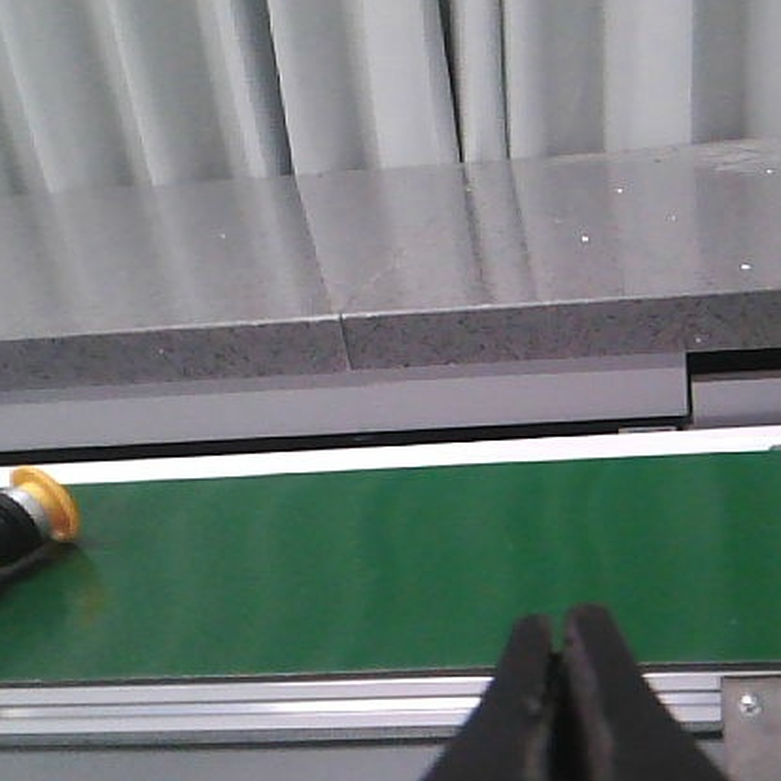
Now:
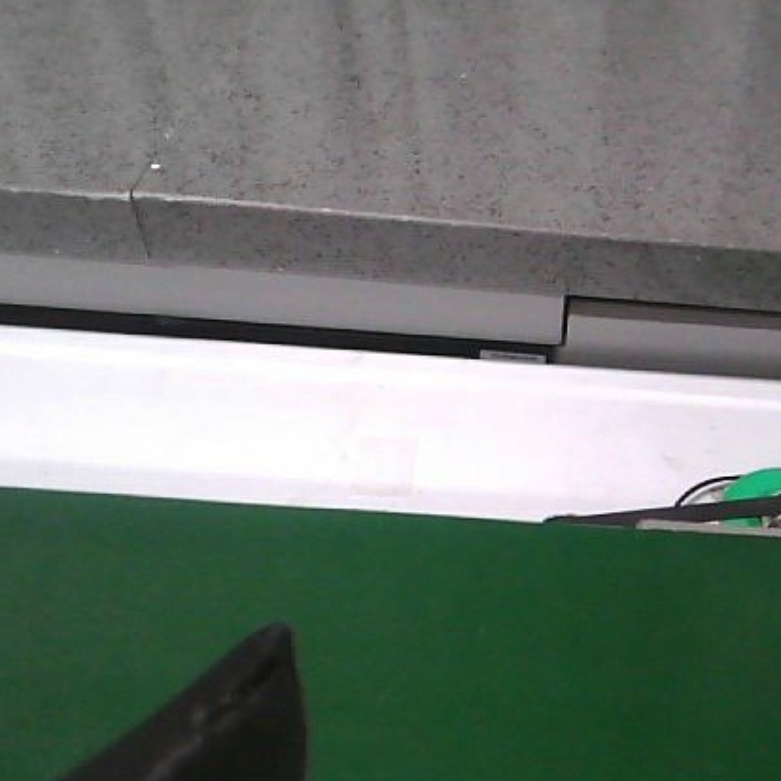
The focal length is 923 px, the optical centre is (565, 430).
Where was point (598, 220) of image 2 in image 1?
[704, 285]
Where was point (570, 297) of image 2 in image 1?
[690, 359]
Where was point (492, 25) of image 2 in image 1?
[604, 212]
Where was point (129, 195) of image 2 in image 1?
[338, 316]
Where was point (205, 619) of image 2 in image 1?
[413, 530]
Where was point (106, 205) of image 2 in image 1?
[322, 326]
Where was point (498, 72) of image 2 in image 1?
[612, 232]
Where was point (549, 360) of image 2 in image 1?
[680, 428]
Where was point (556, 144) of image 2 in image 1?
[664, 257]
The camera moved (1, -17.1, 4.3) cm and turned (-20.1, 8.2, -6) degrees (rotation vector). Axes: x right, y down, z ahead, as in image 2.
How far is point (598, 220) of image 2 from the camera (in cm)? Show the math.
Same point in image 1: (704, 285)
Lens distortion: small
Without the rotation = (704, 285) rotated by (20.1, -8.2, 6) degrees = (613, -67)
Shift in y = -67 - 220 = -287 px
Pixels from centre = -67 - 430 = -497 px
Depth = (focal length * move down - pixels from centre * move ahead) / shift = (923 * (-17.1) - (-497) * 4.3) / (-287) = (-15783.3 - (-2137.1)) / (-287) = -13646.2 / (-287) = 47.5 cm
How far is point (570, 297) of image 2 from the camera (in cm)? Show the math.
Same point in image 1: (690, 359)
Lens distortion: small
Without the rotation = (690, 359) rotated by (20.1, -8.2, 6) degrees = (587, 20)
Shift in y = 20 - 297 = -277 px
Pixels from centre = 20 - 430 = -410 px
Depth = (focal length * move down - pixels from centre * move ahead) / shift = (923 * (-17.1) - (-410) * 4.3) / (-277) = (-15783.3 - (-1763)) / (-277) = -14020.3 / (-277) = 50.6 cm
